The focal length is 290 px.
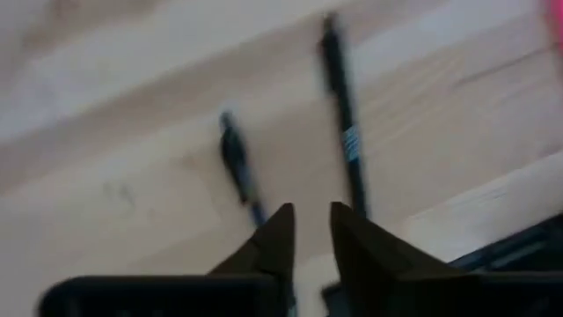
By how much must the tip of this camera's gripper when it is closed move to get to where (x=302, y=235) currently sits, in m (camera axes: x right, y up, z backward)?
(0.002, -0.028, -0.072)

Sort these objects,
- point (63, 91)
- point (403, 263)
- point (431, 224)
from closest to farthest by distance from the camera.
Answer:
1. point (403, 263)
2. point (63, 91)
3. point (431, 224)

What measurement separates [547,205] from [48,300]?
253 mm

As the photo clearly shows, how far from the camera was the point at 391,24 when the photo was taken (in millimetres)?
162

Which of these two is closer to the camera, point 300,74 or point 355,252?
point 355,252

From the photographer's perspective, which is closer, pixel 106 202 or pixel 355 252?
pixel 355 252

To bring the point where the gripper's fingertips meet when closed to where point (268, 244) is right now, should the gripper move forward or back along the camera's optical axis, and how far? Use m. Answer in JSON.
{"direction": "back", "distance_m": 0.038}

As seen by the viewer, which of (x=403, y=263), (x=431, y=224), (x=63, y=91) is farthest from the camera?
(x=431, y=224)

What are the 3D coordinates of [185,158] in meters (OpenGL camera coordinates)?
(-0.059, 0.002, -0.169)

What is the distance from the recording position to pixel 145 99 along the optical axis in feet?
0.533

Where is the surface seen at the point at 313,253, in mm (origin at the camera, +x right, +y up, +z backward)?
(19, -59, -184)

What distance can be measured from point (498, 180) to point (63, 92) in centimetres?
26.8

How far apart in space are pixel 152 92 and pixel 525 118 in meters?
0.226

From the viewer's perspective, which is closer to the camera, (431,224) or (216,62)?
(216,62)

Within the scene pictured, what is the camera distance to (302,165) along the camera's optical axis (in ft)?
0.570

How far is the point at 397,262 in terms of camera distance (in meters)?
0.062

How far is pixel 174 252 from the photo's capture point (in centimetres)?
17.9

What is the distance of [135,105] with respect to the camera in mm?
163

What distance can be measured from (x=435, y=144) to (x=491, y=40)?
0.068 m

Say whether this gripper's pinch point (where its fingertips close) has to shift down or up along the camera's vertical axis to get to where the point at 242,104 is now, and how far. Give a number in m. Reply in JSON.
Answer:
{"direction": "up", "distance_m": 0.052}

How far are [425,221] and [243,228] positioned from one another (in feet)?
0.385

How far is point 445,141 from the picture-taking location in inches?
6.91

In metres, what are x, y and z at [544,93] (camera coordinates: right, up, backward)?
(0.161, 0.042, -0.173)

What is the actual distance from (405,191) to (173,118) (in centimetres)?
14.8

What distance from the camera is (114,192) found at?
6.71 inches

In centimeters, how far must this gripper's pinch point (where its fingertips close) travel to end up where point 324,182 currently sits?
6.8

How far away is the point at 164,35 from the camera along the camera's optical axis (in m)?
0.157
